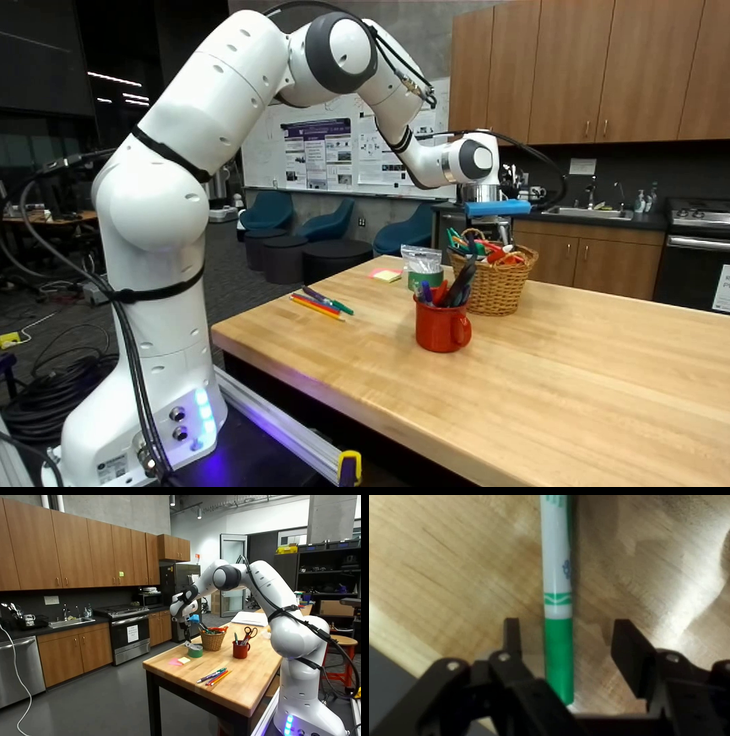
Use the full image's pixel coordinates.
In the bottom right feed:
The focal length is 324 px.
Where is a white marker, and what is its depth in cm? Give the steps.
Location: (556, 546)
Endpoints: (542, 575), (572, 574)
Size in pixels = √((572 − 542)² + (575 − 574)²) = 30 px
Actual size ≈ 1.5 cm
Distance = focal length × actual size ÷ size in pixels = 324 × 1.5 ÷ 30 = 16.2 cm
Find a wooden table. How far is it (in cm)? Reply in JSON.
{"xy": [425, 546], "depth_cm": 17.7}
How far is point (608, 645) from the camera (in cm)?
18.0
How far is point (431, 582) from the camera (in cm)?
18.0
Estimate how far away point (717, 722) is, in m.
0.08
